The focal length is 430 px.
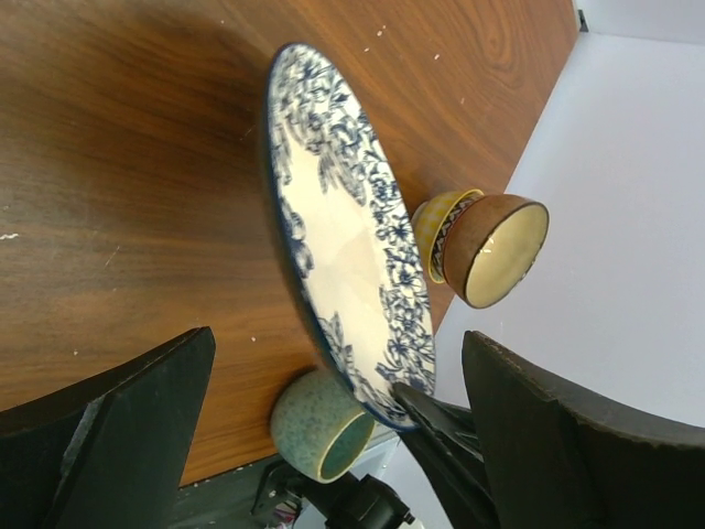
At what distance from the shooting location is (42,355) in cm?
25.7

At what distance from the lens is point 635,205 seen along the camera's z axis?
673mm

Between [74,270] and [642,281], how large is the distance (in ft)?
2.392

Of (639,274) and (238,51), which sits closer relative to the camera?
(238,51)

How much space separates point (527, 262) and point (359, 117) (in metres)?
0.297

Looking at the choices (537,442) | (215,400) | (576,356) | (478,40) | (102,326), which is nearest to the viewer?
(537,442)

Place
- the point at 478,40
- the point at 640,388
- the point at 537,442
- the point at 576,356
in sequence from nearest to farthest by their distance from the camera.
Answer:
the point at 537,442 → the point at 478,40 → the point at 640,388 → the point at 576,356

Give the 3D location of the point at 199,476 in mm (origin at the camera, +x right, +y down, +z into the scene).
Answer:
(-159, 207, 423)

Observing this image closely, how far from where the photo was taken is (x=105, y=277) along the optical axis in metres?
0.266

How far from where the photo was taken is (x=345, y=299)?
0.736ft

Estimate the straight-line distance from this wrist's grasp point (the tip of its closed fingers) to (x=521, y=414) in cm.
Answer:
6.9

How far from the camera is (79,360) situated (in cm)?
27.7

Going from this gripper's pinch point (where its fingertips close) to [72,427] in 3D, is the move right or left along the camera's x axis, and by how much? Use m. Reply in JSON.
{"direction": "left", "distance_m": 0.041}

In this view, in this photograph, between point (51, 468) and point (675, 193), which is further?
point (675, 193)

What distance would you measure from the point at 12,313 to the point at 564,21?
0.732 metres

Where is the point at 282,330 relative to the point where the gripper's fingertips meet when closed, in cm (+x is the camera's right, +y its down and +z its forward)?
(-6.8, 3.7, 27.6)

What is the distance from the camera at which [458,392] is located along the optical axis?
79.2 centimetres

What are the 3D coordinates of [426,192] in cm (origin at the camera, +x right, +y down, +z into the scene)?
(8.2, -9.2, 52.4)

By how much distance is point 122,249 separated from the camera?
267 mm

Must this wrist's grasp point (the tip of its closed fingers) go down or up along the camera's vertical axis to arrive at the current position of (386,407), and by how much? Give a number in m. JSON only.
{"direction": "down", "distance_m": 0.043}

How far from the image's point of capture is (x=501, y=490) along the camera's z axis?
10.9 centimetres

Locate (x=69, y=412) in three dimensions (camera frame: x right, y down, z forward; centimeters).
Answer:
(-5.3, 2.6, 7.7)

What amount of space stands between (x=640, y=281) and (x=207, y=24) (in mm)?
685

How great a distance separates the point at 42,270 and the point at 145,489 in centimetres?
19.4

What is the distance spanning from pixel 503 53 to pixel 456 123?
11.4cm

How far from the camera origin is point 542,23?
22.43 inches

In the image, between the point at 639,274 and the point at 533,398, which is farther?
the point at 639,274
